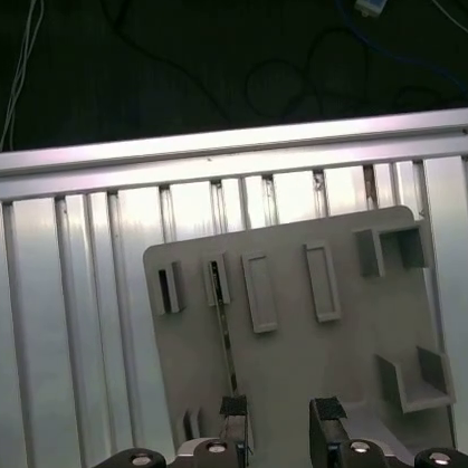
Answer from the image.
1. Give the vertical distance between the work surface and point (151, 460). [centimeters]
23.6
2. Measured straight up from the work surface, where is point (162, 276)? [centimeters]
2.4
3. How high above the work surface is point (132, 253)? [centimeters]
0.0
